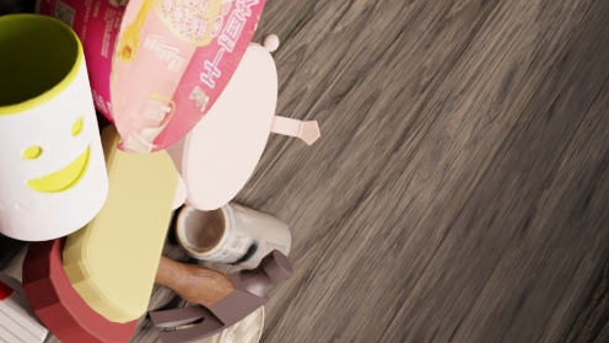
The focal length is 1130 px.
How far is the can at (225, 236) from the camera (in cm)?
96.9
